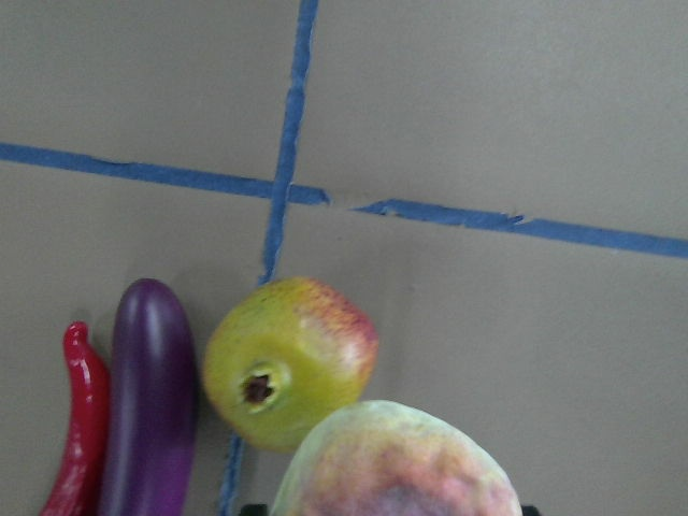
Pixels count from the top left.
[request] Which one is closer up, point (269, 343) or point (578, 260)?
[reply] point (269, 343)
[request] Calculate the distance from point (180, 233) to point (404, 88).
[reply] 15 cm
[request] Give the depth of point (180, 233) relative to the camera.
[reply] 28 cm
